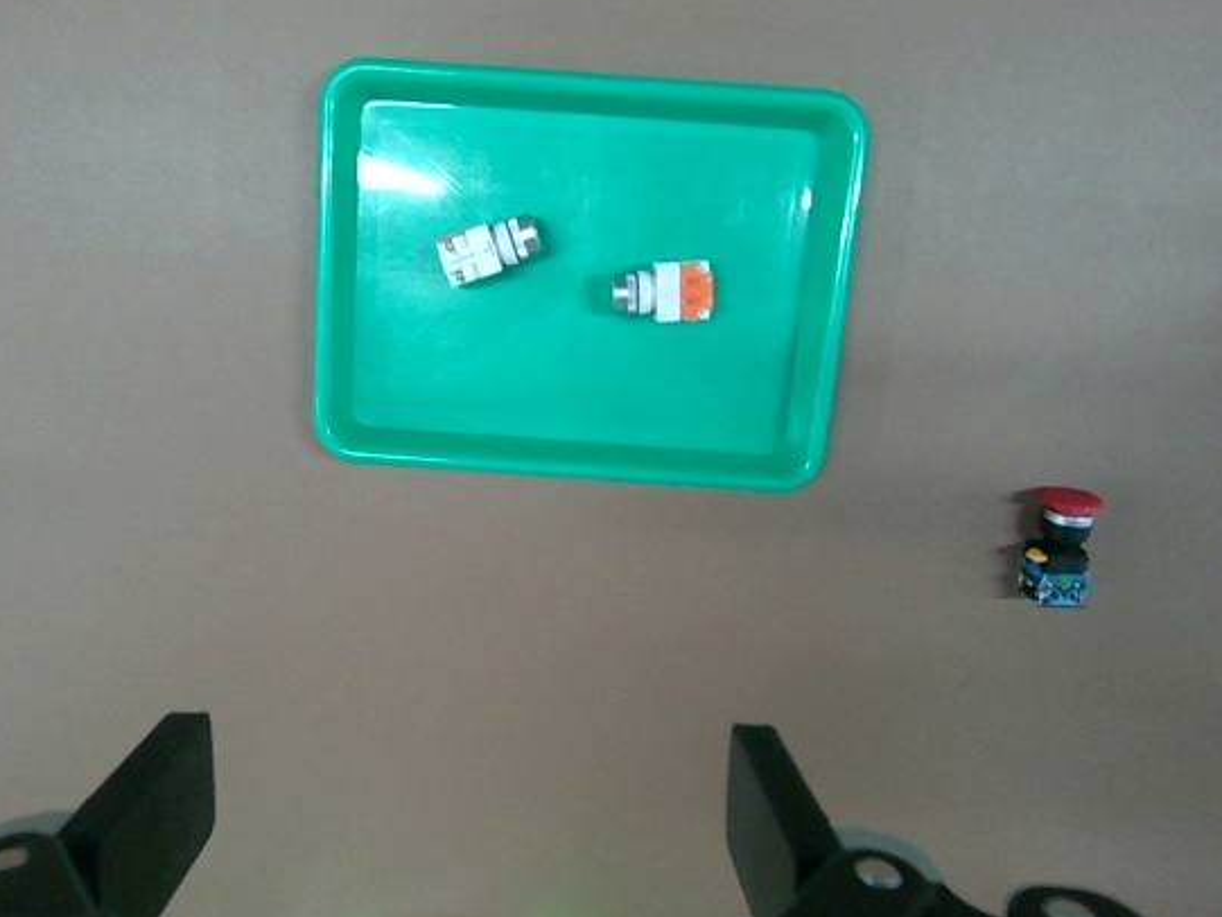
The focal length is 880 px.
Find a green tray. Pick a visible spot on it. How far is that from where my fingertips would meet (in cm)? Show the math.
Where the fingertips would meet: at (471, 774), depth ≈ 16.4 cm
Green tray: at (590, 400), depth ≈ 59.3 cm
Forward = object depth − fingertip depth = 59.3 − 16.4 = 42.9 cm
Right of the fingertips ≈ 5.4 cm
Down from the fingertips ≈ -9.1 cm
Total distance = √(forward² + right² + down²) = √(42.9² + 5.4² + (-9.1)²) = 44.2 cm
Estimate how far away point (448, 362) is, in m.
0.59
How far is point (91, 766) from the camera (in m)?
0.66
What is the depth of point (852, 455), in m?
0.60
